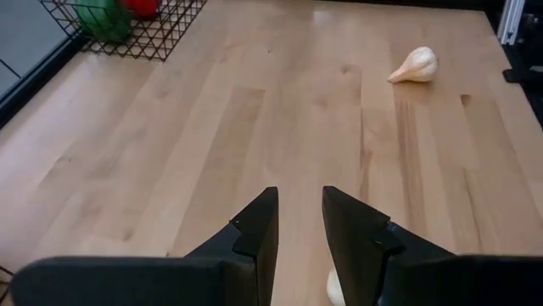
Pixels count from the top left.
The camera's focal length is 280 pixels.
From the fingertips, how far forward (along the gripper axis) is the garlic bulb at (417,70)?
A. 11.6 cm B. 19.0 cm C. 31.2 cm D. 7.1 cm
C
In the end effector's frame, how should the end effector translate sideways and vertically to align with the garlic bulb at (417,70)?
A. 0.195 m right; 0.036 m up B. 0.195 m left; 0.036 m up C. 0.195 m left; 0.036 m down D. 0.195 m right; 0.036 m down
A
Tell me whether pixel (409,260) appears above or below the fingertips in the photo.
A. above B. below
B
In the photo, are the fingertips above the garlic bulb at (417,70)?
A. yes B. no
B
